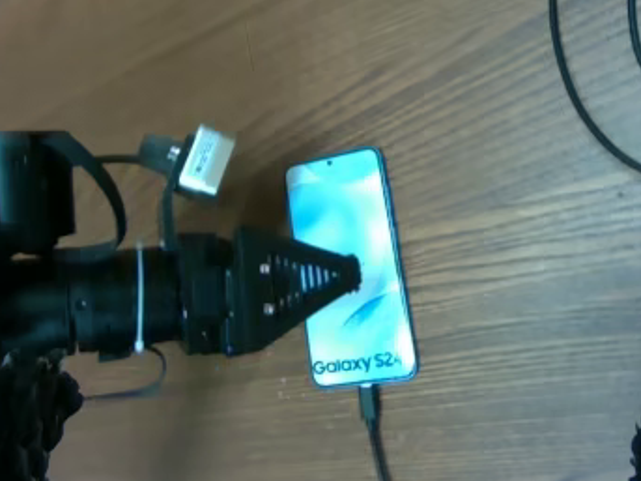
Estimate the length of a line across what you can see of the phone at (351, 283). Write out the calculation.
Actual size ≈ 15.8 cm
Edges: (332, 156), (366, 382)
Size in the image = √((366 − 332)² + (382 − 156)²) = 229 px
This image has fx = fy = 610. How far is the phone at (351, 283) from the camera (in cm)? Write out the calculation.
Distance from the camera = focal length × actual size / size in the image = 610 × 15.8 / 229 = 42.1 cm
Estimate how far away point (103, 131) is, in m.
0.569
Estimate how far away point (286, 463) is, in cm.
44.1
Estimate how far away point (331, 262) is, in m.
0.343
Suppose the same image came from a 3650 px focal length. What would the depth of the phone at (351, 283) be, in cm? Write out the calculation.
Distance from the camera = focal length × actual size / size in the image = 3650 × 15.8 / 229 = 251.8 cm
